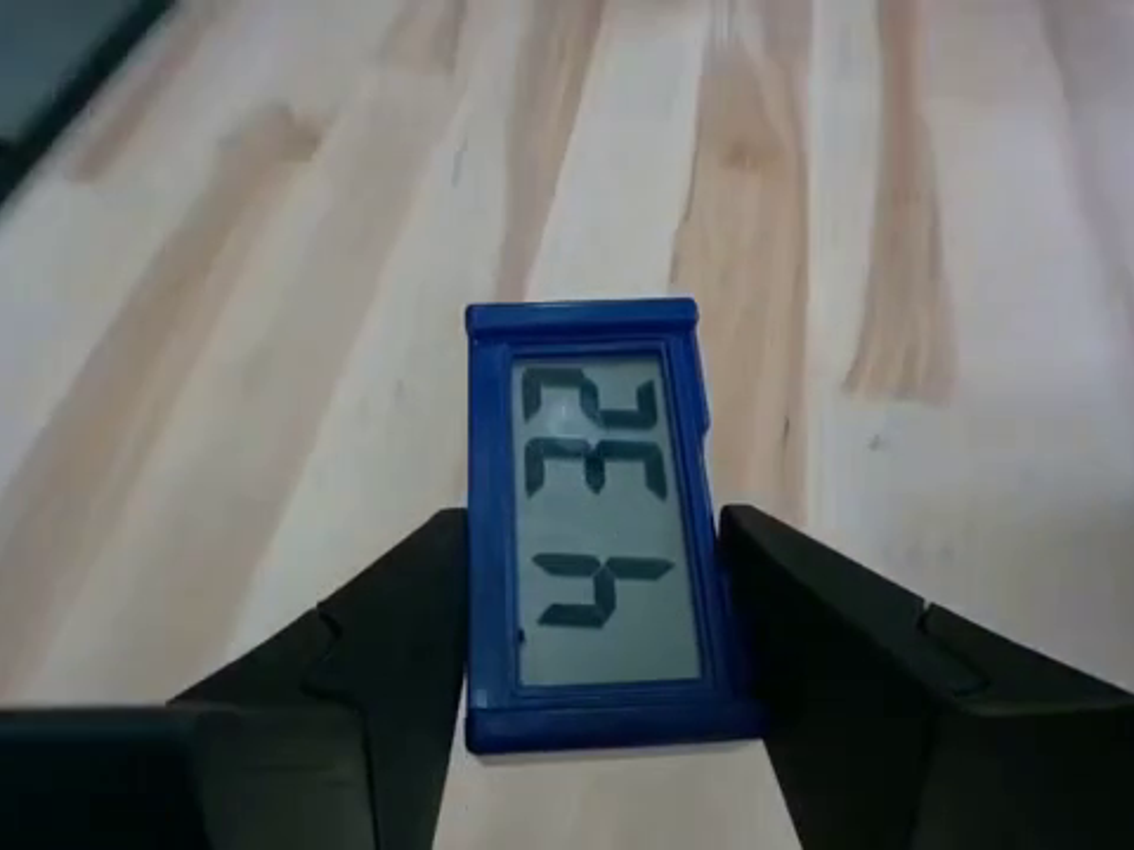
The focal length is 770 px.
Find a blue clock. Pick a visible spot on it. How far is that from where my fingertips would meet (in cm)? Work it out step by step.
Where the fingertips would meet: at (615, 555), depth ≈ 10.9 cm
Blue clock: at (603, 633), depth ≈ 9.1 cm
Ahead = object depth − fingertip depth = 9.1 − 10.9 = -1.8 cm
Right of the fingertips ≈ -0.3 cm
Down from the fingertips ≈ 0.6 cm
Distance = √(ahead² + right² + down²) = √((-1.8)² + (-0.3)² + 0.6²) = 1.9 cm
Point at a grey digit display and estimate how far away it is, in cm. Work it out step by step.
Position in the image: (603, 563)
Edges: (599, 360), (609, 681)
Span in the image = √((609 − 599)² + (681 − 360)²) = 321 px
Physical span ≈ 4.3 cm
Distance = focal length × physical span ÷ span in the image = 770 × 4.3 ÷ 321 = 10.3 cm
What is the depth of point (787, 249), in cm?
25.4
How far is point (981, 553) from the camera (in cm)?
19.4
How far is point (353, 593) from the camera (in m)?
0.078
